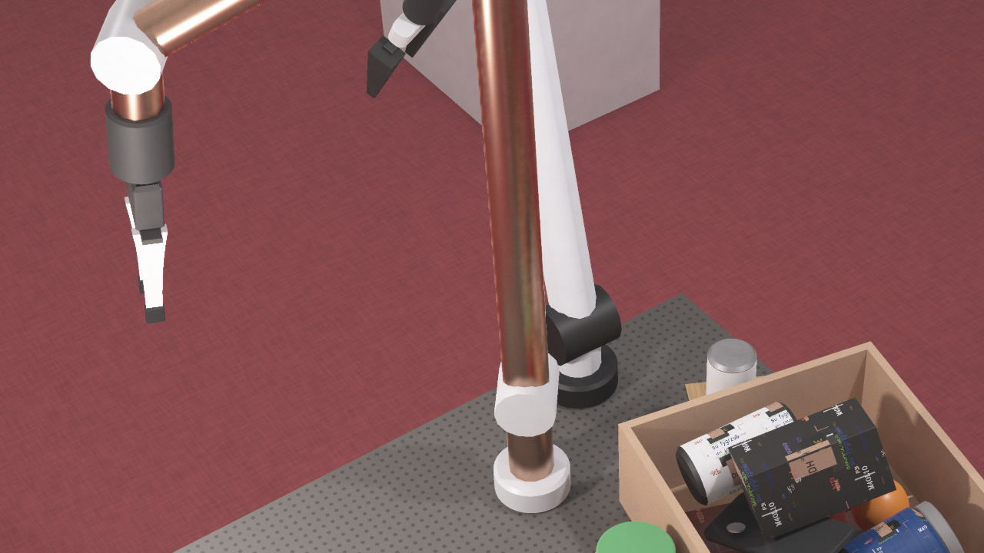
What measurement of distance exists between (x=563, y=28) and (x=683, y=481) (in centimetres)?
188.3

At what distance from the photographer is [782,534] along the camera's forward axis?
6.139 ft

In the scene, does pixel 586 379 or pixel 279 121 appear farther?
pixel 279 121

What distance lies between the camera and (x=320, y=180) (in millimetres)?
3890

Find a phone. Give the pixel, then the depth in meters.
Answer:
[792,541], 1.867 meters

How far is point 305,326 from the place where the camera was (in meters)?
3.56

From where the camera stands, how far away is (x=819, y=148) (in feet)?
12.72

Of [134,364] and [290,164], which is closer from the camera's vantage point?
[134,364]

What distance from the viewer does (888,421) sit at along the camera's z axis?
2034mm

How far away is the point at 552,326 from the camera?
6.873 ft

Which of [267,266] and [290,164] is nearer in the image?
[267,266]

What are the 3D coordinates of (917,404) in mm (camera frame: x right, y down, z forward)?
(445, 134, 1967)

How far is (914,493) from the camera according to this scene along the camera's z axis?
2024 mm

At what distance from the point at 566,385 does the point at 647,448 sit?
17.3 centimetres

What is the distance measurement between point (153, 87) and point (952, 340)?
207.7cm

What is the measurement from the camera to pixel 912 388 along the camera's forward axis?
3348 mm

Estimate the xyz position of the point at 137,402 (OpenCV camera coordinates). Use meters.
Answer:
(-0.645, 0.229, 3.429)

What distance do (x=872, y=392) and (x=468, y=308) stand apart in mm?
1587
